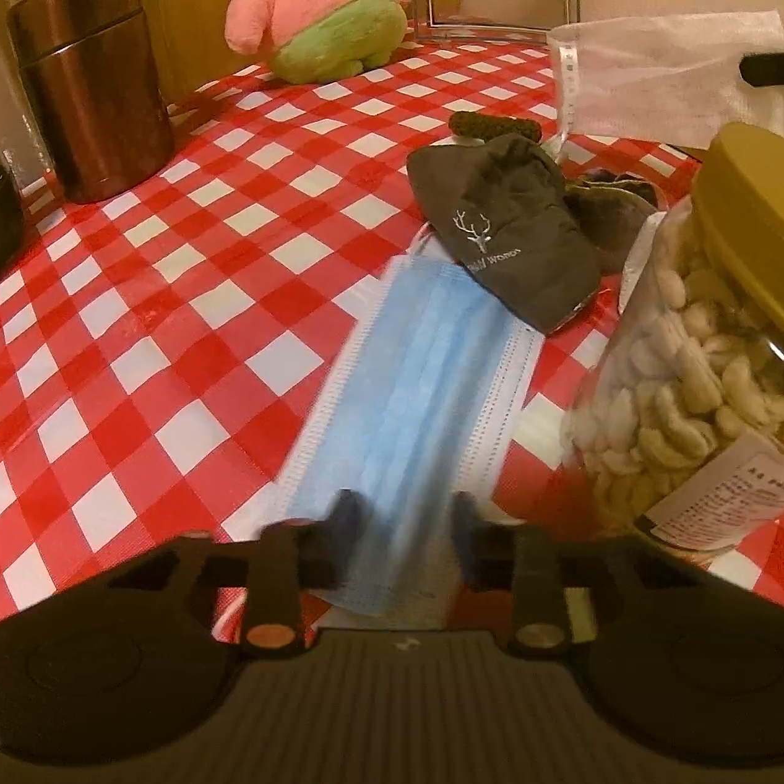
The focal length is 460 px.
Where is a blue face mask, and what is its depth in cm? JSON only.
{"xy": [395, 414], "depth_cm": 19.0}
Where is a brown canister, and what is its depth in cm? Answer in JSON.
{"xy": [86, 57], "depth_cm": 19.8}
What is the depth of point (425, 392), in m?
0.196
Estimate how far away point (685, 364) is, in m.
0.099
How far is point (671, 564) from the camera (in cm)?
7.6
